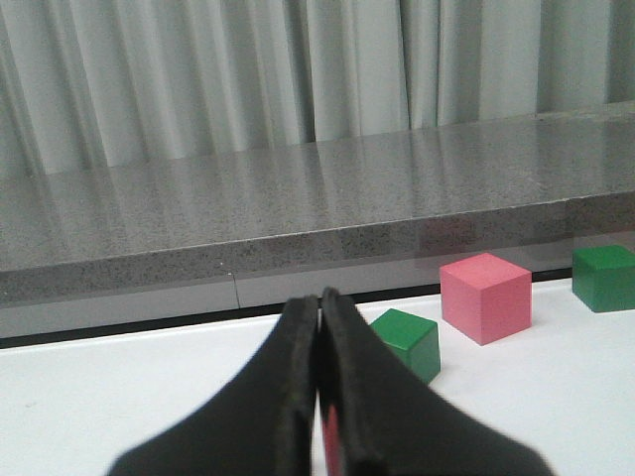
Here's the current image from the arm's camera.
Operator: would the pink cube at pixel (486, 290) be more than 0.056 m across
Reply YES or NO.
Robot: YES
Operator: Distance between the pink cube at pixel (486, 290) and the green cube at pixel (411, 336) please
A rough figure will do.
Robot: 0.09 m
